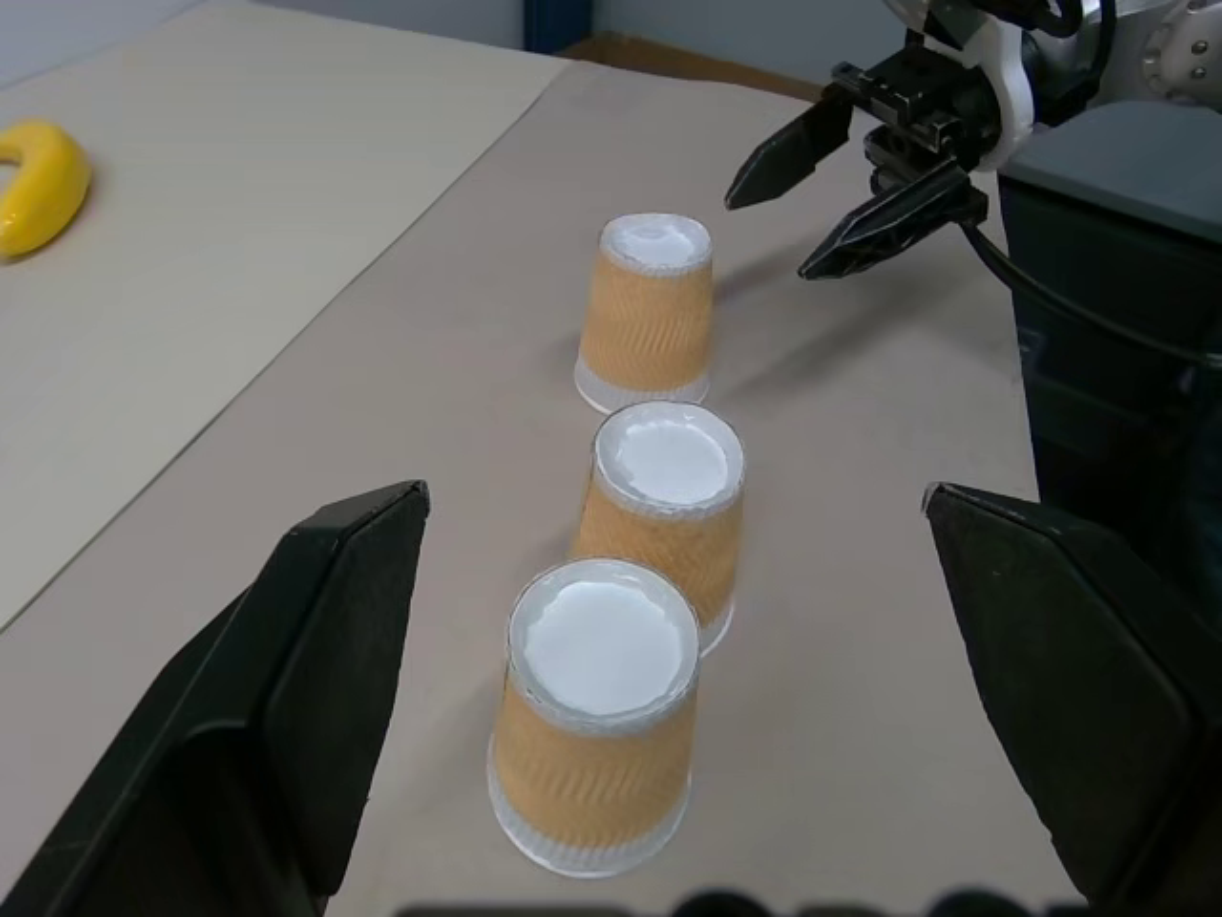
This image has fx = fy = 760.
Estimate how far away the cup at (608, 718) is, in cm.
21.2
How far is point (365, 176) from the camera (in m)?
0.54
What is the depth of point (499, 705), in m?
0.27
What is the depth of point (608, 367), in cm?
36.7
